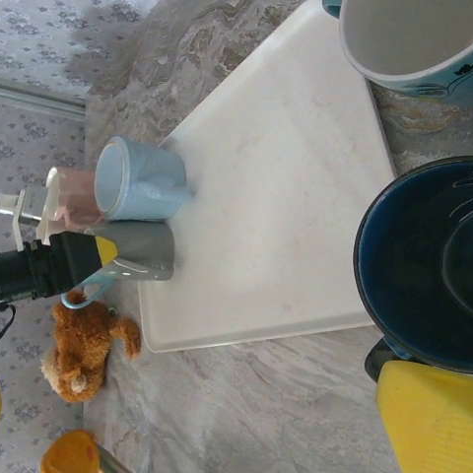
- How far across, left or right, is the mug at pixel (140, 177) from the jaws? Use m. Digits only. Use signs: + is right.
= -0.05
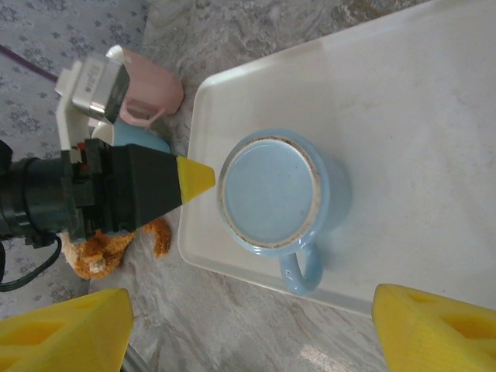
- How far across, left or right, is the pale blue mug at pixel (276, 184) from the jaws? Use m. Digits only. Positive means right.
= 0.02
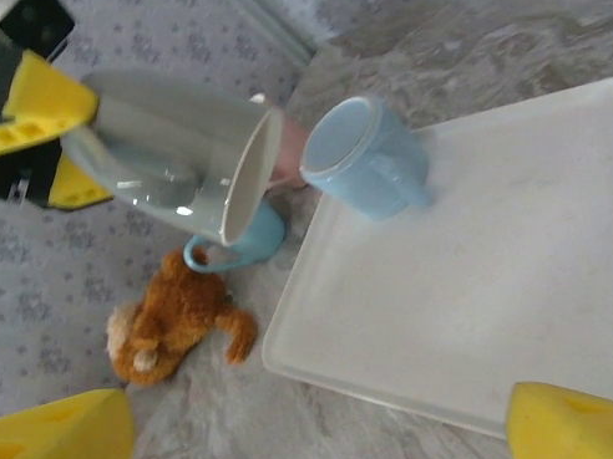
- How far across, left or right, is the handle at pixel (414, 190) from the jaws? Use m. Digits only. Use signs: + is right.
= 0.09
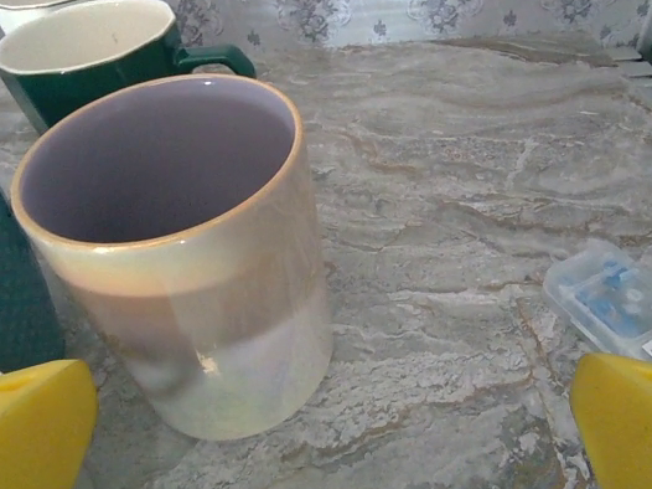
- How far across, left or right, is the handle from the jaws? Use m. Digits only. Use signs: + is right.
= -0.05
